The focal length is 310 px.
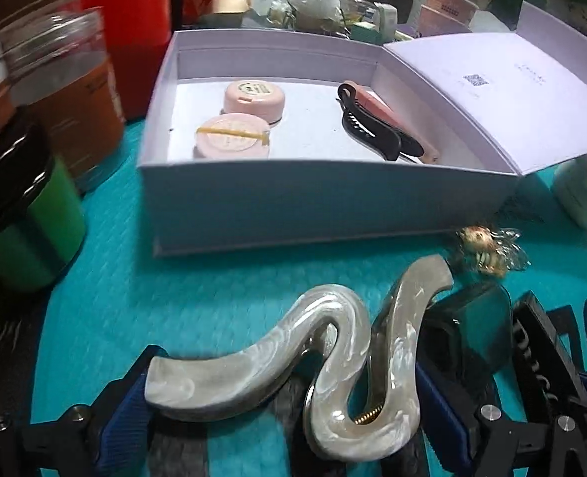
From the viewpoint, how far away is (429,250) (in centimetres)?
18.2

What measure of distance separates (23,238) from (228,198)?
99mm

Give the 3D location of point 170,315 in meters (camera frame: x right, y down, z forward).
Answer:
(-0.057, 0.035, 0.130)

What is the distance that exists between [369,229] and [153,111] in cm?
13.2

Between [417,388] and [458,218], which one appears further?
[458,218]

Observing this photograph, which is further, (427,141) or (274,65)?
(274,65)

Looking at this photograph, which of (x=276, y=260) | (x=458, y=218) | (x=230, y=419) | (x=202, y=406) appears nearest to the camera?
(x=202, y=406)

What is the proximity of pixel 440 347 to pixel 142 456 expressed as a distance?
12.7 cm

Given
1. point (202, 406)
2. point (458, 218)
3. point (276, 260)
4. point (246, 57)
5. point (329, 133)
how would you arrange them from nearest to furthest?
point (202, 406) < point (276, 260) < point (458, 218) < point (329, 133) < point (246, 57)

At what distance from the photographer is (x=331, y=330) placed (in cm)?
10.0

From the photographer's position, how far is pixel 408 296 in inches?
4.25

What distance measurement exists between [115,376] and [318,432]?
90mm

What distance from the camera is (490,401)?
0.123 meters

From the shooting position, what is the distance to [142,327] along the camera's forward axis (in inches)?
4.84

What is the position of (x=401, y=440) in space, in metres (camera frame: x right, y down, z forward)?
(0.033, 0.059, 0.073)

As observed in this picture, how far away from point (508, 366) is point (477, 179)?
0.372 ft

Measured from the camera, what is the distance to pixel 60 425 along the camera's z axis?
0.053m

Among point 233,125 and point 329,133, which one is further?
point 329,133

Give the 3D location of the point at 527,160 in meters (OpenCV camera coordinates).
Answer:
(0.167, -0.059, 0.166)

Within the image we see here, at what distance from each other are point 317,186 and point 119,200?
4.80 inches

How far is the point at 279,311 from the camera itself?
0.141 metres

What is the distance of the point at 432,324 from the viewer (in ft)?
0.356

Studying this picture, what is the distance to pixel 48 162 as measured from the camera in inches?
4.16
